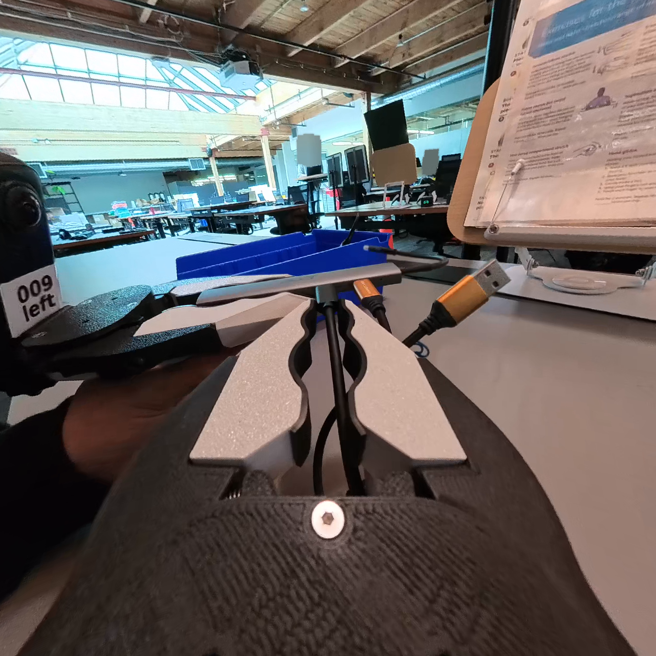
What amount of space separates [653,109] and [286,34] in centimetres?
688.3

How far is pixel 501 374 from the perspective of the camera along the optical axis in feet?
0.86

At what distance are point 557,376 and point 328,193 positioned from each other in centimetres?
534.5

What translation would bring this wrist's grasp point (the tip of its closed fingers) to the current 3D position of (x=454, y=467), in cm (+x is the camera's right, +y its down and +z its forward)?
(2.9, 4.6, -9.0)

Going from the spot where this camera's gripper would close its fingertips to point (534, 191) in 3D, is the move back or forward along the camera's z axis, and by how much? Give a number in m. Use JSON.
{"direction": "forward", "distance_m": 0.189}

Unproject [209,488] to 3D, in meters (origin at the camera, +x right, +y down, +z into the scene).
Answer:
(-0.025, 0.034, 0.058)

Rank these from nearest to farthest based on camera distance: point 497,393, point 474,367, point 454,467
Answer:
point 454,467, point 497,393, point 474,367

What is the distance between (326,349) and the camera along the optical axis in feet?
1.12

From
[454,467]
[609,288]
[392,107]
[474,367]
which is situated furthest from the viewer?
[392,107]

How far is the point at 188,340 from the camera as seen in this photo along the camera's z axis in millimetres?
134

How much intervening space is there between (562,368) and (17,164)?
1.333 feet

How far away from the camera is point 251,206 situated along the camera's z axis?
444.2cm

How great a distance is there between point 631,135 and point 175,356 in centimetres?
48.0

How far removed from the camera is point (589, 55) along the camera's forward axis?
31.9cm

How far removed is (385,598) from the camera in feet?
0.14

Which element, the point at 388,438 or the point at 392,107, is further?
the point at 392,107

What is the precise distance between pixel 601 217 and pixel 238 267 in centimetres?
50.2

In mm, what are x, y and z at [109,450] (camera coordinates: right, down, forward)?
(-125, 70, 157)

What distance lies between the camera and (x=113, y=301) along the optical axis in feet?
0.56

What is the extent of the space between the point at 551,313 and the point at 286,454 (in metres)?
0.42

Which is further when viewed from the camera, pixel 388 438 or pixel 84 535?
pixel 84 535

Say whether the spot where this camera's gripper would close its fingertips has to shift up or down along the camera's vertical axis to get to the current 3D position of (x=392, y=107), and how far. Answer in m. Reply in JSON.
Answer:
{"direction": "up", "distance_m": 1.319}

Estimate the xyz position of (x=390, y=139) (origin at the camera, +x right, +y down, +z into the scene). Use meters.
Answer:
(0.400, -1.211, 1.766)

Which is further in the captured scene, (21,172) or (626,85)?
(626,85)

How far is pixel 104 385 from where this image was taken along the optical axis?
154mm

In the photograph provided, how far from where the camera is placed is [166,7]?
3901 mm

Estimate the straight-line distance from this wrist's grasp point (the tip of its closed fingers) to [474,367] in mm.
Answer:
201
